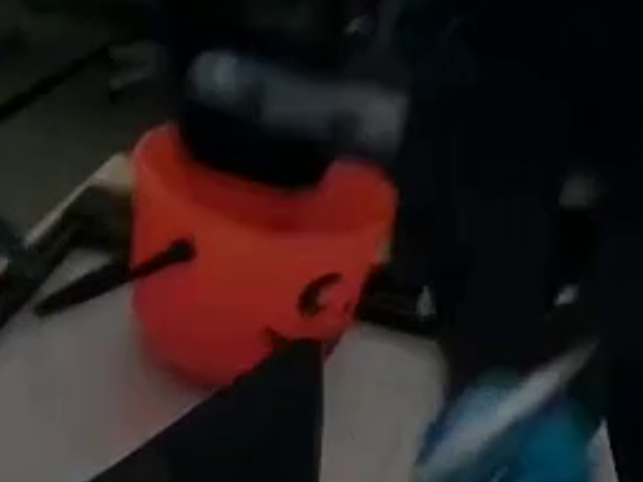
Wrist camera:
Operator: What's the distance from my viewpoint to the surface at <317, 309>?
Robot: 52.6 cm
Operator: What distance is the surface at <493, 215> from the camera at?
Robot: 14.4 cm
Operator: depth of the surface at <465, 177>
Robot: 14.7 cm
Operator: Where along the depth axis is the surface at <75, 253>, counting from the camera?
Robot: 67.1 cm
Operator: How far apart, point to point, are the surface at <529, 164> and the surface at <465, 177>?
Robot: 1.3 cm
